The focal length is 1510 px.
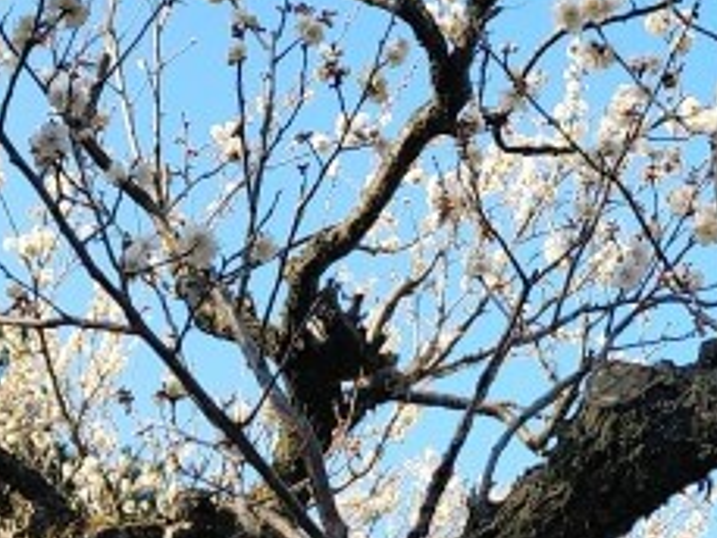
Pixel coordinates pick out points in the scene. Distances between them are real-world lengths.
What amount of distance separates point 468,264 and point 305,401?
0.81 meters

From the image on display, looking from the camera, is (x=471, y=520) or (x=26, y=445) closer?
(x=471, y=520)

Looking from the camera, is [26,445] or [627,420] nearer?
[627,420]

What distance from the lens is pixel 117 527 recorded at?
12.1 feet

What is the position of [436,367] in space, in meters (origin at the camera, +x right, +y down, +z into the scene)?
(0.26, 0.32, 5.00)

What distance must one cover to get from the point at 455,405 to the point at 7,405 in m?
2.49

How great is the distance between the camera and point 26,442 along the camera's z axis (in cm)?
656

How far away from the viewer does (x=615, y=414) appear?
108 inches

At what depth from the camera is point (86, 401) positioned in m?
6.74

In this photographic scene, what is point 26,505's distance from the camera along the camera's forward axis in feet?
13.0

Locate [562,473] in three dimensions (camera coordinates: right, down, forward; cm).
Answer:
(38, 38, 281)

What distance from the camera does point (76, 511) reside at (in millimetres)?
3877

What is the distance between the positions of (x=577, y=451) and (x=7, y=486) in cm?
185

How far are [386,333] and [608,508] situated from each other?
2.26 metres

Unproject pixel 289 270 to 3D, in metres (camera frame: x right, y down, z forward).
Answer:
(-0.20, 0.00, 4.50)

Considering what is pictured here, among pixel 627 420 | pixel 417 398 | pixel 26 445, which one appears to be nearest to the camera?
pixel 627 420

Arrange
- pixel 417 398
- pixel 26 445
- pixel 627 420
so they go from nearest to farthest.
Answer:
pixel 627 420
pixel 417 398
pixel 26 445

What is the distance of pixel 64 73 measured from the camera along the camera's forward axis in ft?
10.7

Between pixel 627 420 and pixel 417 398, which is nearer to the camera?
pixel 627 420

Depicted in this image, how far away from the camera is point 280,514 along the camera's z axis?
3971mm

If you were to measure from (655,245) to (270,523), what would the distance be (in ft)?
3.64

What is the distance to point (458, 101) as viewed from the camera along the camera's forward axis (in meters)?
4.09

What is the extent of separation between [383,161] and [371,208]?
0.14 metres
